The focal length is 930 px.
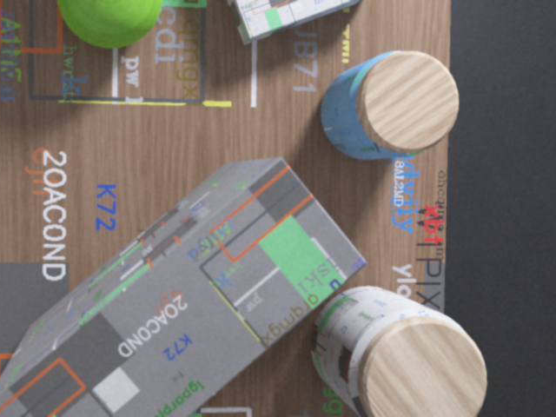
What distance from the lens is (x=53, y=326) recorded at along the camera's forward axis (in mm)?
463

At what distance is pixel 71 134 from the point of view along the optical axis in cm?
58.2

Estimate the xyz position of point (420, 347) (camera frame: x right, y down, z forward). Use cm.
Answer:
(7.5, 7.3, 49.3)

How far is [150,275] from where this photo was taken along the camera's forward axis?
0.39 m

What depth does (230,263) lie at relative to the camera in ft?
1.28

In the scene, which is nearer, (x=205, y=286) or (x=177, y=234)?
(x=205, y=286)

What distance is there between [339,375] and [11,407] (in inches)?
8.27

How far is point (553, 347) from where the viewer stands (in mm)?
1322

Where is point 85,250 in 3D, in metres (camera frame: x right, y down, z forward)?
(-0.122, 0.027, 0.586)

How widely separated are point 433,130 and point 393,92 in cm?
3.1

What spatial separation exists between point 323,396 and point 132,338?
258 millimetres

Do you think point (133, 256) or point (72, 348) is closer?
point (72, 348)

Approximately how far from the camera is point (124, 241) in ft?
1.94

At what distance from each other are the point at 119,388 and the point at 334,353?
18.8 centimetres

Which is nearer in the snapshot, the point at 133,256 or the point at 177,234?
the point at 177,234

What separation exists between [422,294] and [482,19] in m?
0.76

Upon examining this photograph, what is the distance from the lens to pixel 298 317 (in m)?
0.40

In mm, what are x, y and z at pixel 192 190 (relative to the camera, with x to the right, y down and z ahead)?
(-55, -11, 594)

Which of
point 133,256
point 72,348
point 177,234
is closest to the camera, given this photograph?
point 72,348

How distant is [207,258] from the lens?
389 mm

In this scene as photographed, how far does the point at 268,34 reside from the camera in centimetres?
58.9

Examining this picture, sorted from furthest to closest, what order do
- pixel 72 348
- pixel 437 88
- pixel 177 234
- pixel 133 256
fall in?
pixel 437 88
pixel 133 256
pixel 177 234
pixel 72 348

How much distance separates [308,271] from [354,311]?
0.532 feet
